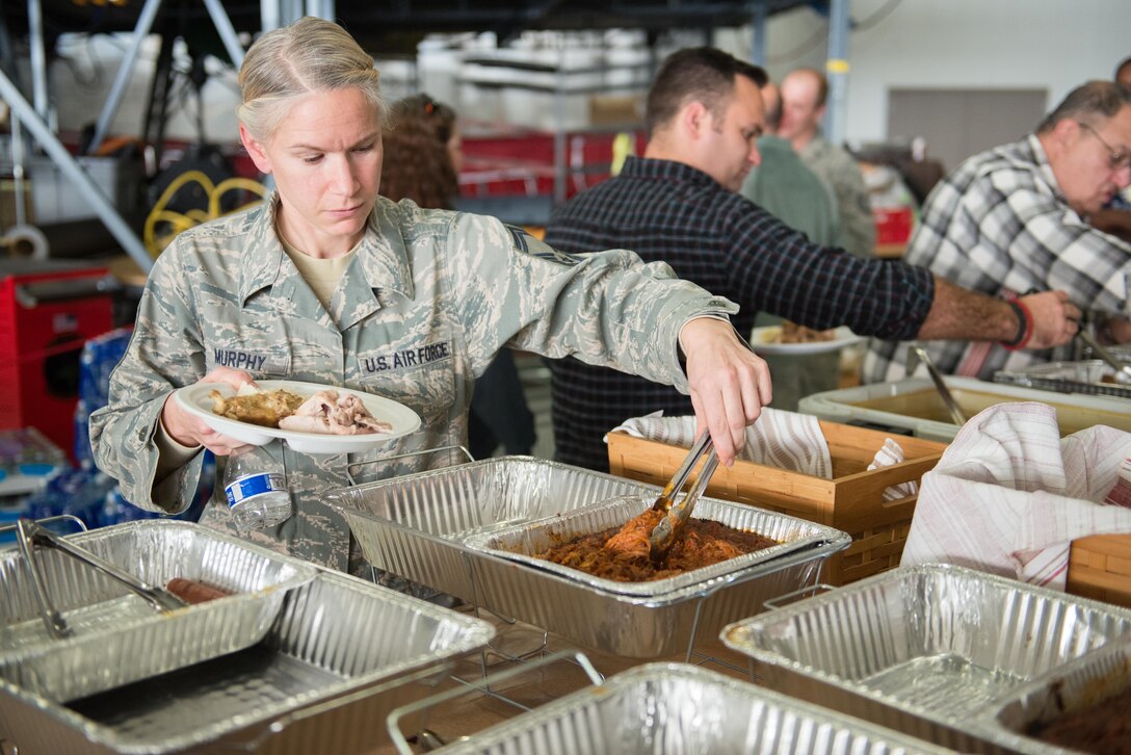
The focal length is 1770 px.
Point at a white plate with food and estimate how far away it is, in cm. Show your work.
Position in the image: (299, 414)
Edges: (178, 400), (418, 425)
Size in pixels = √((418 − 178)² + (425 − 400)²) = 241 px
Real size ≈ 25.1 cm
Distance = focal length × real size ÷ size in pixels = 1770 × 25.1 ÷ 241 = 184.3 cm
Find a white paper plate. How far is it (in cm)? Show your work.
Position in the image: (299, 439)
Edges: (182, 408), (415, 427)
Size in pixels = √((415 − 182)² + (427 − 408)²) = 234 px
Real size ≈ 23.7 cm
Distance = focal length × real size ÷ size in pixels = 1770 × 23.7 ÷ 234 = 179.3 cm
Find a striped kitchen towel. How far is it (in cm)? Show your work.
Position in the image: (760, 438)
Edges: (615, 426), (827, 449)
Size in pixels = √((827 − 615)² + (449 − 426)²) = 213 px
Real size ≈ 25.7 cm
Distance = focal length × real size ÷ size in pixels = 1770 × 25.7 ÷ 213 = 213.6 cm
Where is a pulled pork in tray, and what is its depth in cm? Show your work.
Position in the image: (634, 549)
Edges: (537, 555), (772, 540)
Size in pixels = √((772 − 537)² + (555 − 540)²) = 235 px
Real size ≈ 23.2 cm
Distance = focal length × real size ÷ size in pixels = 1770 × 23.2 ÷ 235 = 174.7 cm
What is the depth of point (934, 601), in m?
1.674
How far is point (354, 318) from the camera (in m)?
2.038
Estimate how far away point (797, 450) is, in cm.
212.5
